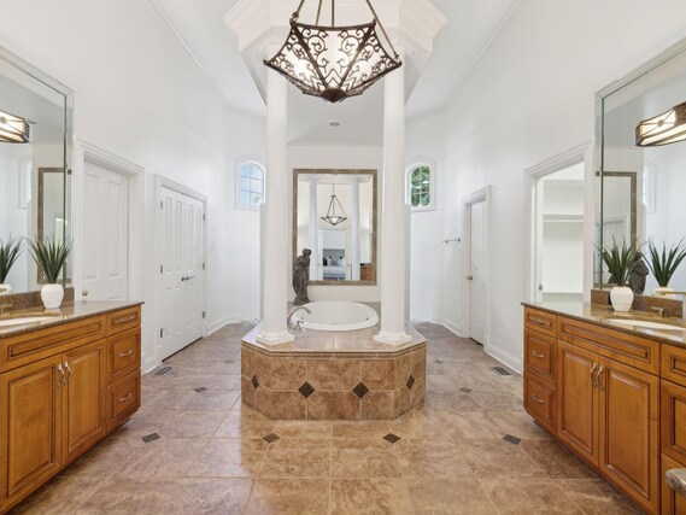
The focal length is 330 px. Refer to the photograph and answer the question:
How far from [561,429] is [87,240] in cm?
358

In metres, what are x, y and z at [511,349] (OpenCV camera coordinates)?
(1.74, 0.94, 3.45)

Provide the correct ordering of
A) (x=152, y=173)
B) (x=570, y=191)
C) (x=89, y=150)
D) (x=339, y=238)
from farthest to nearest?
(x=339, y=238), (x=570, y=191), (x=152, y=173), (x=89, y=150)

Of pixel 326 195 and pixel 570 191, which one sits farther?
pixel 326 195

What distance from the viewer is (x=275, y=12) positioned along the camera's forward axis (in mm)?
2428

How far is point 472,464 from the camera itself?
1.90 m

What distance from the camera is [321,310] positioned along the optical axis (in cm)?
434

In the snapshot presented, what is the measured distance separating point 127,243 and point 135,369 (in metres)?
1.39

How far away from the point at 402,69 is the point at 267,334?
91.7 inches

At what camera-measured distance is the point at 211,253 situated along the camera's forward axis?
4.73 meters

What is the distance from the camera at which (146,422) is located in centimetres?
231

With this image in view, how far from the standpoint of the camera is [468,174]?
446 cm

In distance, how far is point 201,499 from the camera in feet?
5.26

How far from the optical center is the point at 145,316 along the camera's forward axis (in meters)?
3.22

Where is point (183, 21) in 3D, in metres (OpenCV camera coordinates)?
(-1.65, -2.44, 3.39)

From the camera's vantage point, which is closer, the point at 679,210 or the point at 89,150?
the point at 679,210

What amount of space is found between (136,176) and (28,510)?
255cm

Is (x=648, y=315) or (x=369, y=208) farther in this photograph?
(x=369, y=208)

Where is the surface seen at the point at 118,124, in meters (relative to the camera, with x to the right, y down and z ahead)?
(-1.91, -1.13, 2.79)

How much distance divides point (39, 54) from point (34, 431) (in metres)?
2.26

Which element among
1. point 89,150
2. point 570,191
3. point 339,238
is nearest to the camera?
point 89,150

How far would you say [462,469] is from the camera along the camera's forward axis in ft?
6.10

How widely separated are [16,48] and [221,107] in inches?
122
